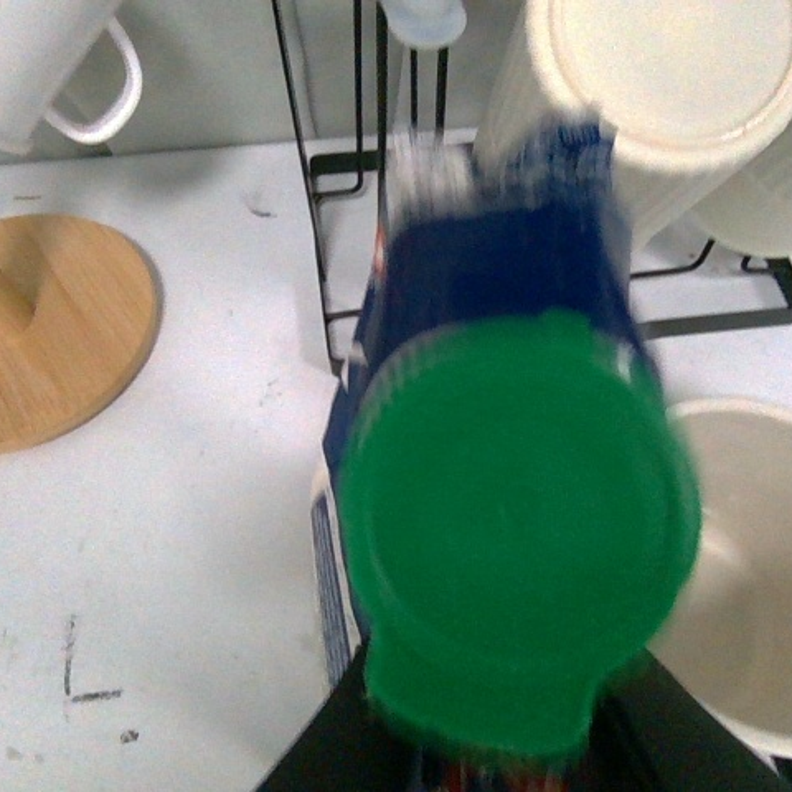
Question: Based on the wrist camera image, which vertical direction must the end effector shift to point directly at the small white mug near (2, 66)?
Answer: Move up in the image.

Question: Compute the lateral displacement of the small white mug near (2, 66) from the center of the fingertips. Round it.
Answer: Looks like 5 inches to the left.

Question: from the fingertips, is the wooden mug stand near (2, 339) under 16 inches away
Answer: yes

Question: fingertips to the small white mug near (2, 66), forward component along the approach axis only? Round it.
Answer: Something like 6 inches.

